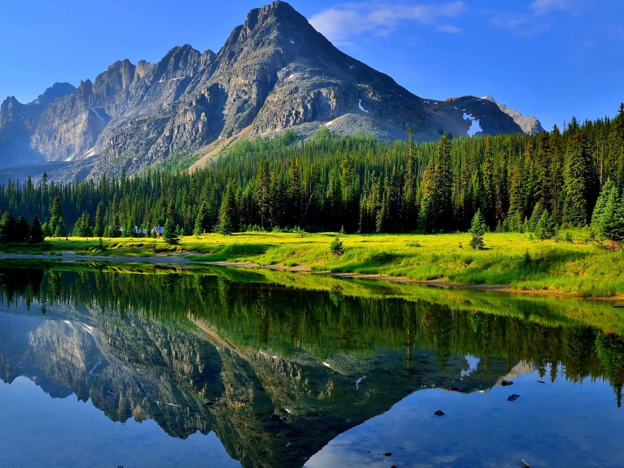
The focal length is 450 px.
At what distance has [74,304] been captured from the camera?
3029cm

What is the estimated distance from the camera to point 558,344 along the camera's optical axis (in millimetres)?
20844

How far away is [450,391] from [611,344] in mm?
11146

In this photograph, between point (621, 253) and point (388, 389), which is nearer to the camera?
point (388, 389)

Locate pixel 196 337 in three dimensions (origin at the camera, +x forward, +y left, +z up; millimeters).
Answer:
(21074, 5437, -4899)

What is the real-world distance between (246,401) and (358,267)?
42.3 m

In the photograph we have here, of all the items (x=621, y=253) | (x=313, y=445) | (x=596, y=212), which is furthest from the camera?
(x=596, y=212)

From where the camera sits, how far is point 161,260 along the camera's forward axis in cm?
7657

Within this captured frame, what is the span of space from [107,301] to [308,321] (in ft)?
51.6

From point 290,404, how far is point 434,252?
139ft

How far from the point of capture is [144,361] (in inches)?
670

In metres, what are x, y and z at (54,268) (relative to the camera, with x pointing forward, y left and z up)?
(62.50, 36.21, -4.86)

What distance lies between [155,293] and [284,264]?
2827cm

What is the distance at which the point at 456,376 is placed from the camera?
1598cm

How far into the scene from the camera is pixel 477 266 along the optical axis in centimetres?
4507

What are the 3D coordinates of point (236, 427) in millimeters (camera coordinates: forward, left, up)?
(11096, 1867, -4811)

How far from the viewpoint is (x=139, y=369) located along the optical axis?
52.6 ft

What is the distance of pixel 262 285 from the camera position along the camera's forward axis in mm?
43758

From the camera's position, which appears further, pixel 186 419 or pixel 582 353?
pixel 582 353

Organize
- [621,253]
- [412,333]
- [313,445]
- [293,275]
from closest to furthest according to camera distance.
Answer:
[313,445]
[412,333]
[621,253]
[293,275]

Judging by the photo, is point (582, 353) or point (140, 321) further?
point (140, 321)

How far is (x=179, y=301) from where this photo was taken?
3227 centimetres

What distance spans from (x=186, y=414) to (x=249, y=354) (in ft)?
20.3
